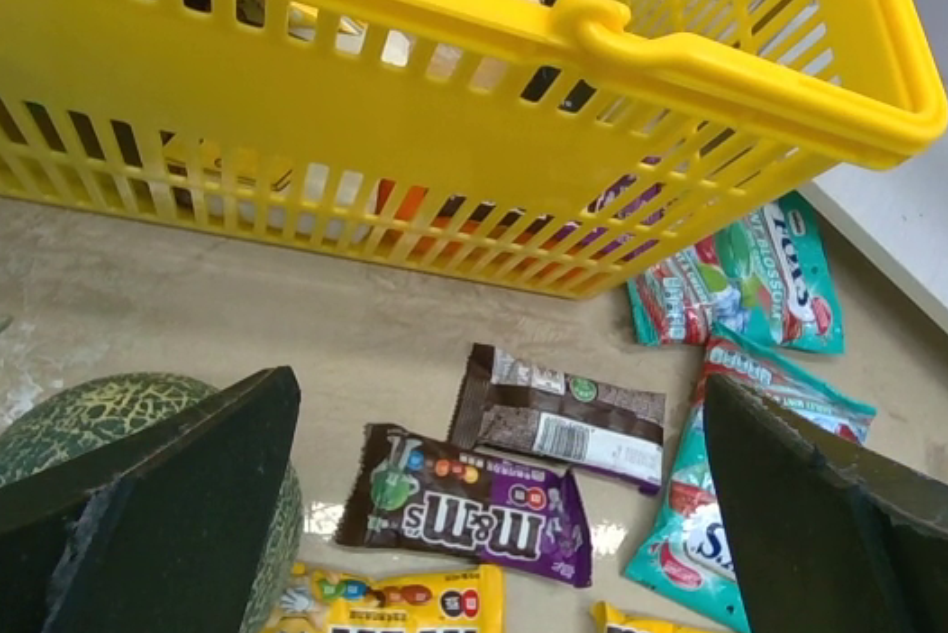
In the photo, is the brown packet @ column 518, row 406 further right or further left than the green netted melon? right
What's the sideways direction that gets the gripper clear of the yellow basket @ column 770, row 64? left
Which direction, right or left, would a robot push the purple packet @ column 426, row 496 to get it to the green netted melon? left
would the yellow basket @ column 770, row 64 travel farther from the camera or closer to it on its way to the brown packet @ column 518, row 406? farther
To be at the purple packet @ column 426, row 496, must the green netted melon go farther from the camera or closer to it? farther
